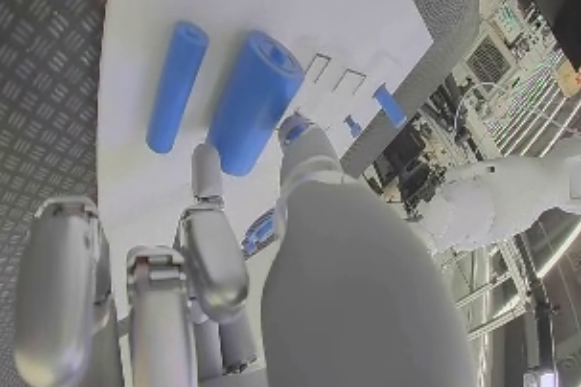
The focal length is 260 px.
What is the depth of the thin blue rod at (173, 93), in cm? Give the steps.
True size ≈ 5.0 cm
Edge pixels: (156, 152), (194, 25)
Size in pixels = sqrt((194 - 156)^2 + (152 - 25)^2) = 133 px
Distance = focal length * true size / size in pixels = 260 * 5.0 / 133 = 9.8 cm
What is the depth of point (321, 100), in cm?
22.2
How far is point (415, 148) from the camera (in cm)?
178.6
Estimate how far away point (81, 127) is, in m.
0.098
